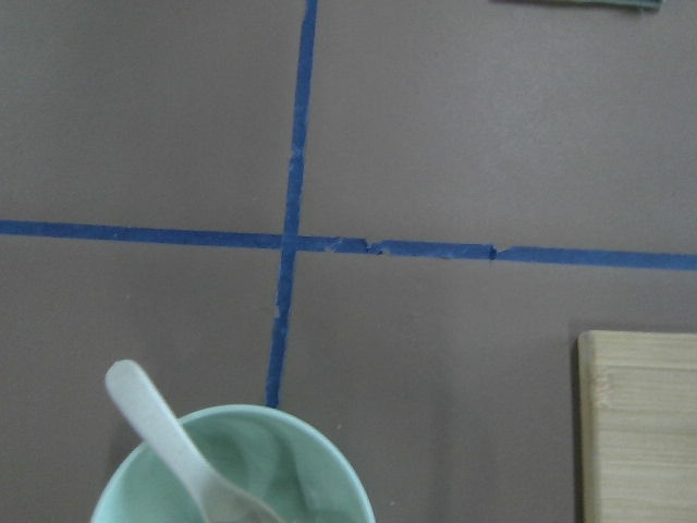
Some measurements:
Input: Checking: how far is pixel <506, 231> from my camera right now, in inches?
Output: I'd estimate 12.3 inches.
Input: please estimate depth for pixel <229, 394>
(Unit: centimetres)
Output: Roughly 30.0 centimetres from the viewpoint.
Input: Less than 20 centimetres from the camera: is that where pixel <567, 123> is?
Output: no
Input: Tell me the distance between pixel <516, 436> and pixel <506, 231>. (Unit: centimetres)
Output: Just about 12.1 centimetres.
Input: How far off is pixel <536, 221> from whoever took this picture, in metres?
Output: I'd say 0.314 metres.
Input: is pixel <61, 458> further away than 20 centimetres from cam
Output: yes
